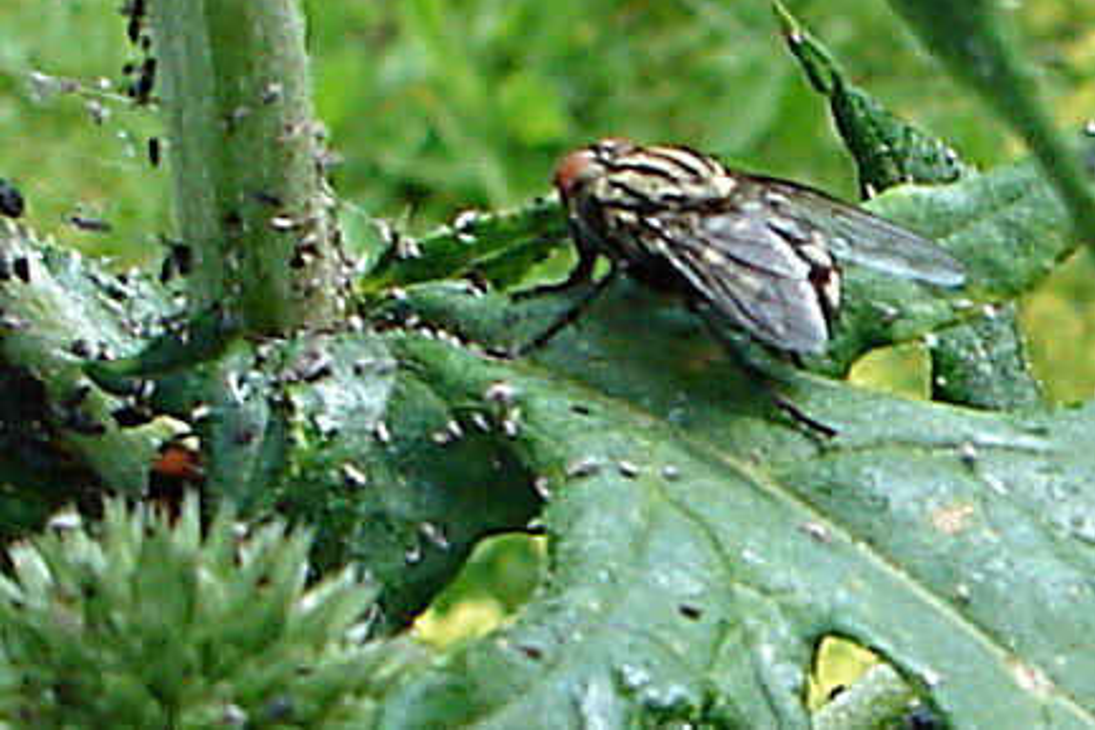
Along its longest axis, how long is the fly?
1.4cm.
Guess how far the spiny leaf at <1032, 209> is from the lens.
12.2cm.
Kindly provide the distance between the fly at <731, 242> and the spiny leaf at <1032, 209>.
1.1cm.
